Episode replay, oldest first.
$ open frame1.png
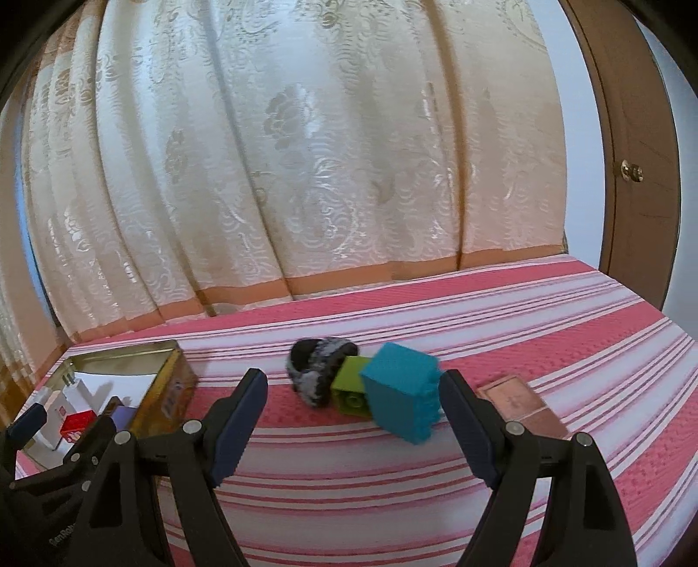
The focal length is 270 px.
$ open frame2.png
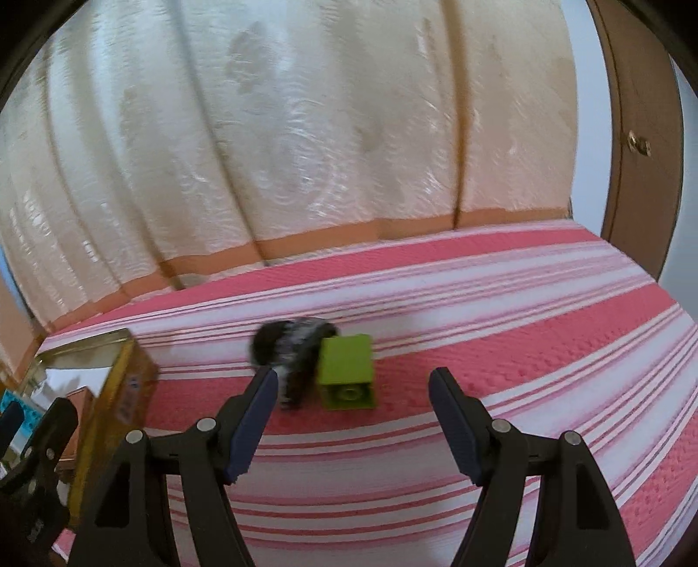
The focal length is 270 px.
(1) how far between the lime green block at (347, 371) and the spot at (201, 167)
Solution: 266 mm
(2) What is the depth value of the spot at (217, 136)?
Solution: 238 mm
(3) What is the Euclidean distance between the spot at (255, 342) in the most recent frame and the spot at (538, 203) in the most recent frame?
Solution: 440 mm
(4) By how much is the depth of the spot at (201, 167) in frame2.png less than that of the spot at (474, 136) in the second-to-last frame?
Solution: 46 mm
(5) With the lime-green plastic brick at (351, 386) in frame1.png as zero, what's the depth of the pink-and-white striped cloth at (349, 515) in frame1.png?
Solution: -65 mm
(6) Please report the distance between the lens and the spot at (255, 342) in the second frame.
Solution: 170 mm
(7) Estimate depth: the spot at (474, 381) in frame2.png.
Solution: 164 mm
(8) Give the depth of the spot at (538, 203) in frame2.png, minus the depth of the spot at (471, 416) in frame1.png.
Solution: 258 mm
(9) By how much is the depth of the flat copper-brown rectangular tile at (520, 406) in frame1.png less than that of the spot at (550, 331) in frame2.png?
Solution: 30 mm
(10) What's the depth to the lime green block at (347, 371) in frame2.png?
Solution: 152 mm
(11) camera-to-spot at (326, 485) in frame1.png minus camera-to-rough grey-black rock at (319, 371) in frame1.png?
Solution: -68 mm
